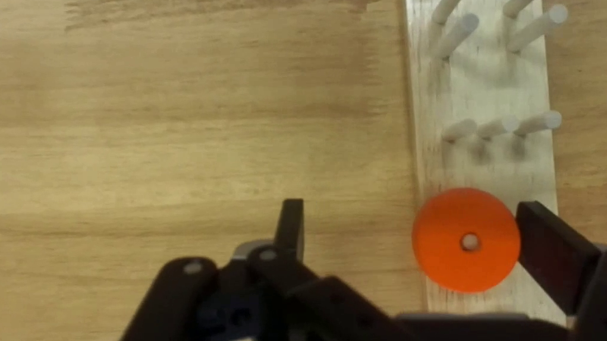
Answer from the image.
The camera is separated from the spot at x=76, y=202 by 19.6 cm.
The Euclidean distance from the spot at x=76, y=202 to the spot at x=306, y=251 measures 10.2 cm.
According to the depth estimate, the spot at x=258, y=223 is 19.0 cm from the camera.
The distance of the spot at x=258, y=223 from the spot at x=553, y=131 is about 13.1 cm.
